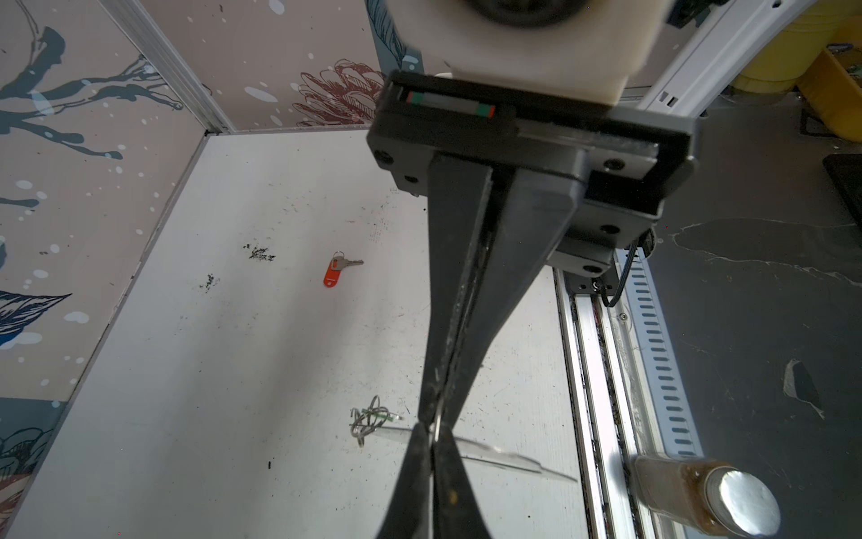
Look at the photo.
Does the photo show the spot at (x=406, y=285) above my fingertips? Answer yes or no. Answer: yes
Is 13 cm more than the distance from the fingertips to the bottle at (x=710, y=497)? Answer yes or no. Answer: no
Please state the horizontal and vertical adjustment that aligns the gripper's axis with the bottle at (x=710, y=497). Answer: 22.9 cm to the right, 17.9 cm down
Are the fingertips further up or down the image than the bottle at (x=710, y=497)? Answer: up
